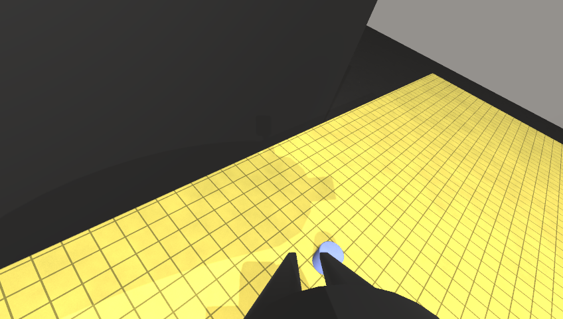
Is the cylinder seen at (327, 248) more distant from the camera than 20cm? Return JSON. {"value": true}
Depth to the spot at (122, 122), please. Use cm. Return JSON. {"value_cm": 61}
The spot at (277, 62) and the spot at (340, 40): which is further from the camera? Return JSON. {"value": "spot at (340, 40)"}
